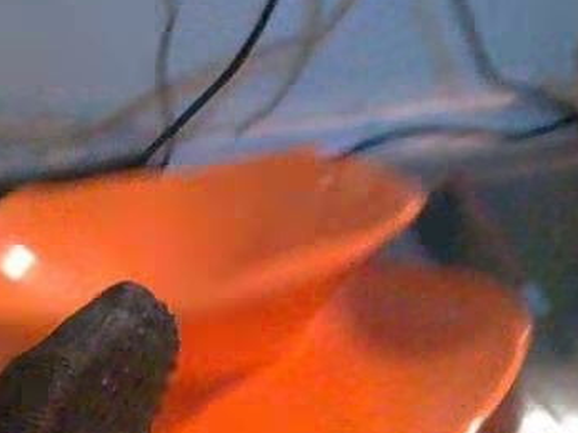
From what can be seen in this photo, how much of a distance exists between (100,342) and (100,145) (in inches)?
21.55

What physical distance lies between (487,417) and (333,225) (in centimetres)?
11.9

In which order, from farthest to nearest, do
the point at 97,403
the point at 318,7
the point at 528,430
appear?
the point at 318,7 → the point at 528,430 → the point at 97,403

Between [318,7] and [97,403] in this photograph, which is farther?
[318,7]

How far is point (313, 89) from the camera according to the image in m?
0.610

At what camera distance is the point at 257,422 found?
0.244 metres

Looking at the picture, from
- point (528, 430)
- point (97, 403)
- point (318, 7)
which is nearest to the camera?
point (97, 403)

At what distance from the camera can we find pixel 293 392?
0.259 metres

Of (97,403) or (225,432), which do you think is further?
(225,432)

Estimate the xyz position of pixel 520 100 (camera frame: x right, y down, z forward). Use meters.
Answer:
(0.216, -0.107, 0.625)

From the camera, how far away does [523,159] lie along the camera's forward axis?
22.65 inches

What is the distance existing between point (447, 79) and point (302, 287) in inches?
17.55

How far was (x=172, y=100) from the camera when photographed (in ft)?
1.951

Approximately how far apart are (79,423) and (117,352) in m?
0.014

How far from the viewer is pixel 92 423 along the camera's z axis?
74 millimetres

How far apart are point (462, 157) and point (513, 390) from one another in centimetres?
37.0

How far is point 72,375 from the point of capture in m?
0.071

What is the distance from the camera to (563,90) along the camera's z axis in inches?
24.54

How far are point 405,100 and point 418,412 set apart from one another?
0.439 metres

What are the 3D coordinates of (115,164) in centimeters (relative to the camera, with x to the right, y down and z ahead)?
(-14.7, -4.3, 58.3)

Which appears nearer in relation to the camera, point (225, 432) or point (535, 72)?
point (225, 432)

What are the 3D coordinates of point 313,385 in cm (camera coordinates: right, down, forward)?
(1.0, 6.7, 26.2)

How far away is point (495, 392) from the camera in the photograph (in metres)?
0.216
